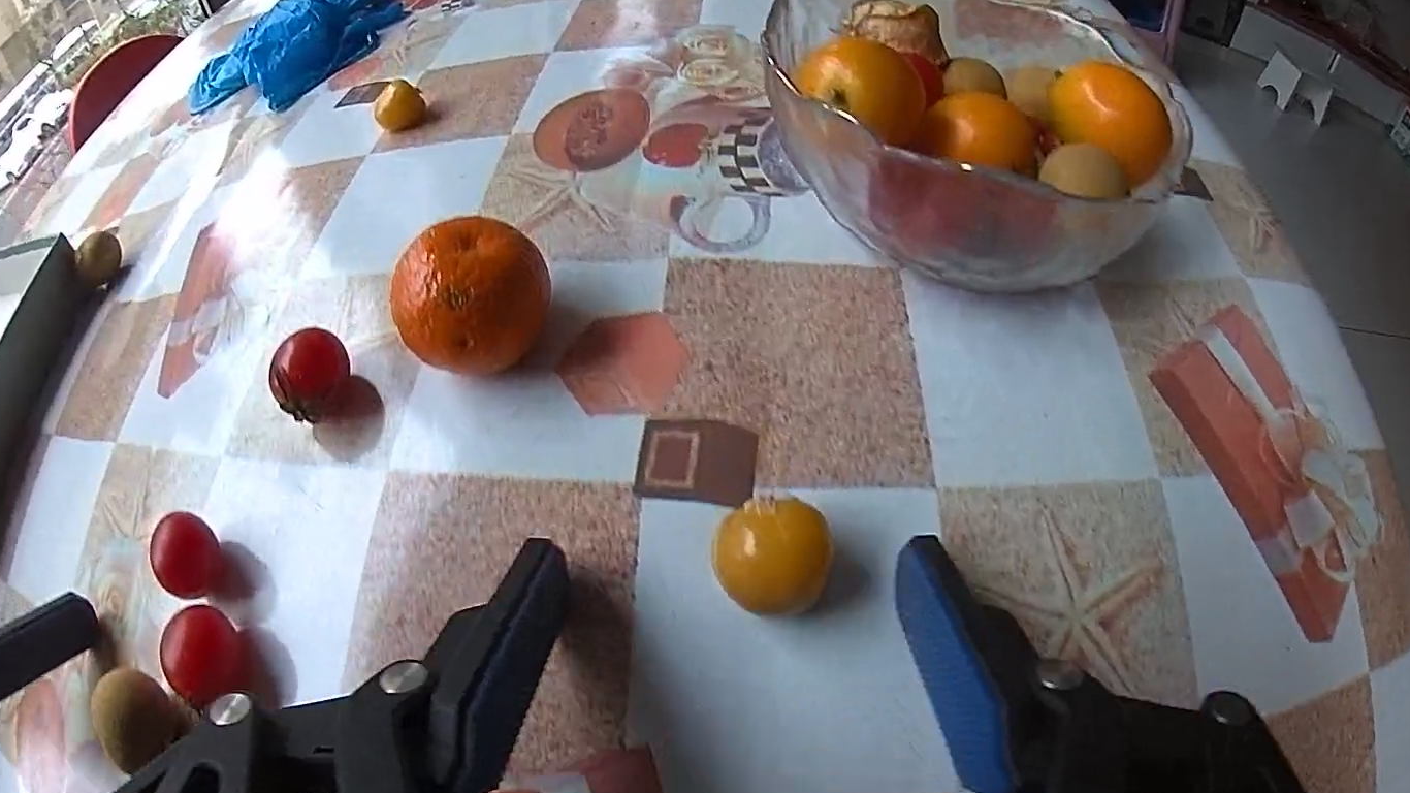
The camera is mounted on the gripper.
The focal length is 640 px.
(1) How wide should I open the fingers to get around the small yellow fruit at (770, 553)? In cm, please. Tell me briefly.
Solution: The breadth of the small yellow fruit at (770, 553) is about 2.1cm.
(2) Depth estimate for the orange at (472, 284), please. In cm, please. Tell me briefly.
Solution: The distance between the lens and the orange at (472, 284) is 12.9cm.
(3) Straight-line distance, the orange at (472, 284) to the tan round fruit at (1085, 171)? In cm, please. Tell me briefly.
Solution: The 3D distance between the orange at (472, 284) and the tan round fruit at (1085, 171) comes to 14.4cm.
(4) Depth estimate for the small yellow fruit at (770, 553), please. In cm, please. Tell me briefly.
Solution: Seen from the camera, the small yellow fruit at (770, 553) lies at a depth of 10.6cm.
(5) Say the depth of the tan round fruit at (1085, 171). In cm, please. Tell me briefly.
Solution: The tan round fruit at (1085, 171) appears at a camera distance of 12.8cm.
